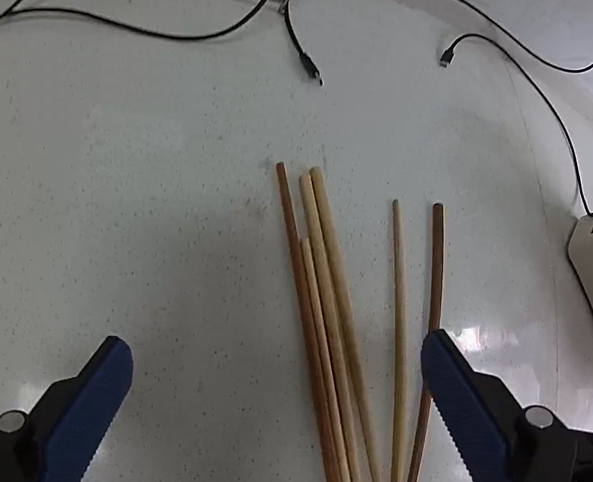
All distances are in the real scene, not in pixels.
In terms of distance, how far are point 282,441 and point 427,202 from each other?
19.5 centimetres

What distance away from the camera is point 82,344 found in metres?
0.174

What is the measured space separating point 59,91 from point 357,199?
20.9 cm

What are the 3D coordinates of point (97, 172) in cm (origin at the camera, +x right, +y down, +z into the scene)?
(-11.3, -3.9, 20.1)

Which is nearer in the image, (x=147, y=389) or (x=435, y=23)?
(x=147, y=389)

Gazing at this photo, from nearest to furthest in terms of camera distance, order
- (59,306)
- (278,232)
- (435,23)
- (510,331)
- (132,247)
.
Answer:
(59,306) → (132,247) → (278,232) → (510,331) → (435,23)

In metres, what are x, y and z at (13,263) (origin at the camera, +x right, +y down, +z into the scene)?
(-0.150, 0.012, 0.170)

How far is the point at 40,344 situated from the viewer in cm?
16.5

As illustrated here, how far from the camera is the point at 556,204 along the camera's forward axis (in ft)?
1.193

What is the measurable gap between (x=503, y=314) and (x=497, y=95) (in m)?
0.244

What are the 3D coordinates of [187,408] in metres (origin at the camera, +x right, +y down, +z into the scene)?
(-0.056, 0.087, 0.186)

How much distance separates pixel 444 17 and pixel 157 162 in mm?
363

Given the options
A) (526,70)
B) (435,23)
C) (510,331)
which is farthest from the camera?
(526,70)

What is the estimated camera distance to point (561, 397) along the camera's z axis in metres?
0.293

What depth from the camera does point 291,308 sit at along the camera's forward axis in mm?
222

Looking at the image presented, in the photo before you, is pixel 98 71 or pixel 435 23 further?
pixel 435 23

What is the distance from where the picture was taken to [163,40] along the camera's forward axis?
0.241 meters

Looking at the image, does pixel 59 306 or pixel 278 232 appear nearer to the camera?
pixel 59 306

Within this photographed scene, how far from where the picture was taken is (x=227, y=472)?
0.599 feet

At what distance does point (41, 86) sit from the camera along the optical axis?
199mm

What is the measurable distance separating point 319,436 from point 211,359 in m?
0.077

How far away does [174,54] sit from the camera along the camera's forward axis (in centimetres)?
24.1

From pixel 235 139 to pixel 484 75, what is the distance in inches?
12.20
